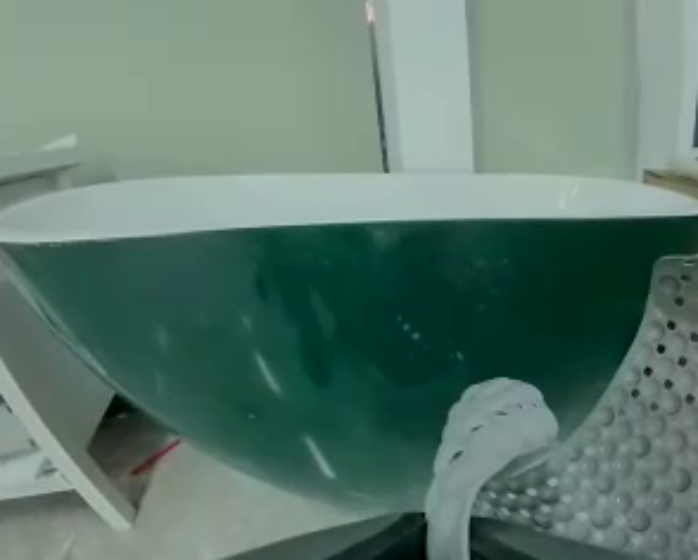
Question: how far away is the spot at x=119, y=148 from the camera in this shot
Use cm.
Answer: 102.1 centimetres

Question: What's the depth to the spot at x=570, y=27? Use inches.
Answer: 39.8 inches

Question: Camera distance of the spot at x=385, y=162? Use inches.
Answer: 44.5 inches

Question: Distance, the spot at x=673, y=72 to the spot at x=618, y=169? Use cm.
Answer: 44.0 centimetres

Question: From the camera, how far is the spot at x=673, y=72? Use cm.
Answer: 92.1 centimetres

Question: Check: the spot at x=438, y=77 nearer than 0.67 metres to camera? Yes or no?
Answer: no

